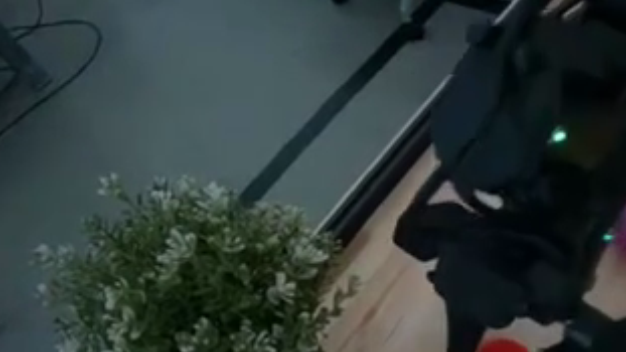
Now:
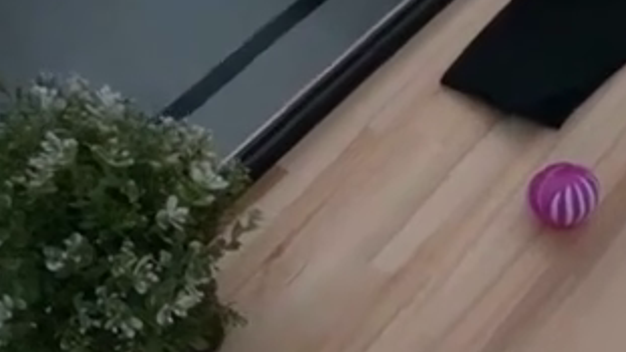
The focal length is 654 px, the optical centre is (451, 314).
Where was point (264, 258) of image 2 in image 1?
[359, 321]
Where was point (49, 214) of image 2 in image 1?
[176, 303]
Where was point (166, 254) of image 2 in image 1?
[277, 327]
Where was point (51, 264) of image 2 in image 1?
[183, 348]
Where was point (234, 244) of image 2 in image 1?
[336, 310]
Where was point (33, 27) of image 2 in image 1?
[118, 137]
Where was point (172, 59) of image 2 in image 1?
[242, 148]
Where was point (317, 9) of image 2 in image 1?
[369, 82]
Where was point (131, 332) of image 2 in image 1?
out of view
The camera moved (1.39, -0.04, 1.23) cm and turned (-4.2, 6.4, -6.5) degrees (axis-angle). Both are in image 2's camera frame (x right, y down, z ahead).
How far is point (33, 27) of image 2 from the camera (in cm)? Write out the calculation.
Match in image 1: (118, 137)
Lens distortion: too large to triangulate
Depth: about 195.3 cm
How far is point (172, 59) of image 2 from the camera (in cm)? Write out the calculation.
Match in image 1: (242, 148)
Lens distortion: small
With the camera's turn undone = (242, 148) rotated by (4.2, -6.4, 6.5) degrees = (177, 59)
Shift in x = 177 - 172 = 5 px, too small to triangulate
Depth: about 185.1 cm
